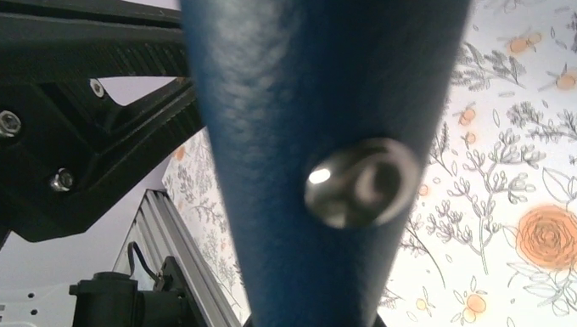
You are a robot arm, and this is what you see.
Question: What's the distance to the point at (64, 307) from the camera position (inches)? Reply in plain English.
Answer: The point at (64, 307) lies at roughly 16.3 in from the camera.

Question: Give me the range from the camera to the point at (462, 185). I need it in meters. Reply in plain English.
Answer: In camera coordinates, the point at (462, 185) has a depth of 0.269 m.

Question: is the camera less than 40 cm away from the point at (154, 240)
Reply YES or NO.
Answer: NO

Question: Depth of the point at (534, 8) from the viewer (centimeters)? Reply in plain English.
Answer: Seen from the camera, the point at (534, 8) lies at a depth of 26.0 cm.

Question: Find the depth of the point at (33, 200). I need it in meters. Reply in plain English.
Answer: From where the picture was taken, the point at (33, 200) is about 0.109 m away.

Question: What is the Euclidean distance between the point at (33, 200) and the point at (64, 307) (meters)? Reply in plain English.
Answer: The actual distance between the point at (33, 200) and the point at (64, 307) is close to 0.382 m.

